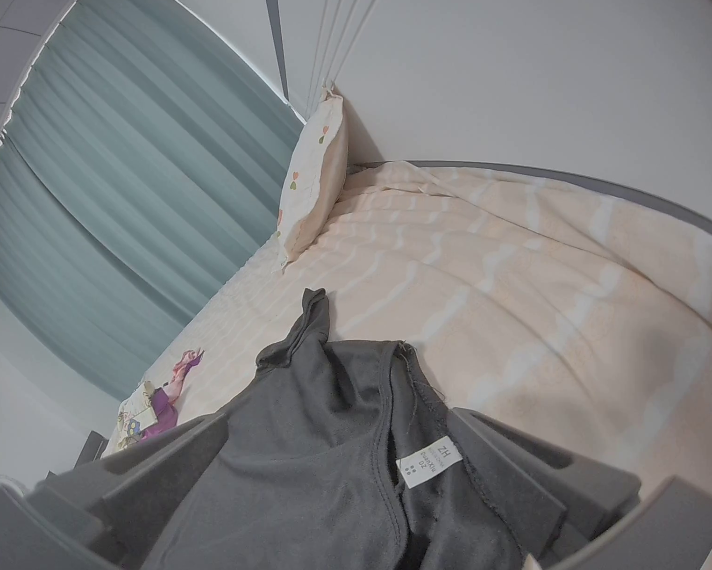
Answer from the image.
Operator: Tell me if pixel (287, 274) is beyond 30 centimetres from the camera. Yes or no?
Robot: yes
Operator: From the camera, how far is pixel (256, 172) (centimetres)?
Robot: I'd estimate 133.7 centimetres.
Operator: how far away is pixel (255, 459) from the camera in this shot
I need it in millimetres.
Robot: Somewhere near 199 millimetres.
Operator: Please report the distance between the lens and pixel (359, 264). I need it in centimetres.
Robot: Looks like 35.8 centimetres.
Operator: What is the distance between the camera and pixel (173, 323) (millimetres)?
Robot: I'd say 1581 millimetres.
